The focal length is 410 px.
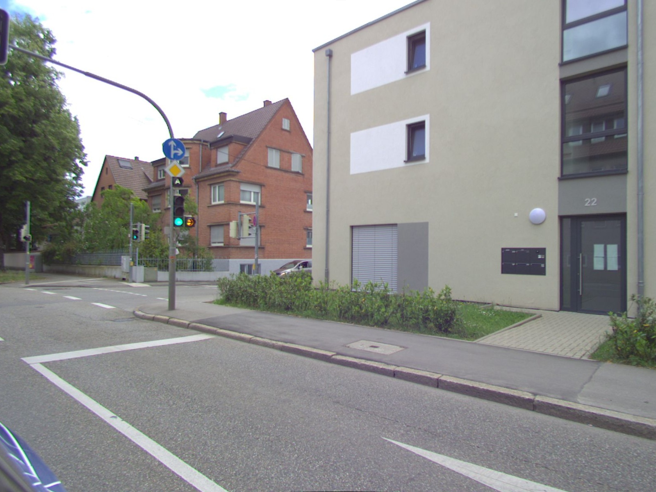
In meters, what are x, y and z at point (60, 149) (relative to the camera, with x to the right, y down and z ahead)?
(-17.69, -6.23, 27.77)

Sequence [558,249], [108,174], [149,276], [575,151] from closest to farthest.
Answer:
[558,249]
[575,151]
[149,276]
[108,174]

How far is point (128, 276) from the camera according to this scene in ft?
76.5

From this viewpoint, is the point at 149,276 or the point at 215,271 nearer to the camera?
the point at 149,276

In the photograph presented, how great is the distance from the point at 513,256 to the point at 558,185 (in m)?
2.08

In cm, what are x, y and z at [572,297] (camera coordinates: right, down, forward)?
(618, 127, 1013)

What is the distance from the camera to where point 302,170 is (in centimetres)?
3249

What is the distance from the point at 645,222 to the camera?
884 centimetres

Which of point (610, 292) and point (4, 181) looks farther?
point (4, 181)

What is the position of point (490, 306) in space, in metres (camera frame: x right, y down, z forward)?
(3.99, 1.44, 9.90)

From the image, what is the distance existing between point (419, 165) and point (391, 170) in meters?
1.08

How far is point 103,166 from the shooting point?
5238cm

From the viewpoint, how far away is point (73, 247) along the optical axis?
3134 cm

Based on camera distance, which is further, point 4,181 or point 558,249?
point 4,181

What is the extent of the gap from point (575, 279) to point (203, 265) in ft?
71.6

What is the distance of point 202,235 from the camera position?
29954 millimetres

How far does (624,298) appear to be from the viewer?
933cm

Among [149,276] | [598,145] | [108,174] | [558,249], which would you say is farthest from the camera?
[108,174]

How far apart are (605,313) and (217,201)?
24683mm

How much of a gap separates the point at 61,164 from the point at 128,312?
22.9m

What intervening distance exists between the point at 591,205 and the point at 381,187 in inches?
250

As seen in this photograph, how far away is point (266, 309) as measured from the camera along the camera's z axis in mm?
10628

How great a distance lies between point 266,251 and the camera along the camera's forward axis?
29784mm
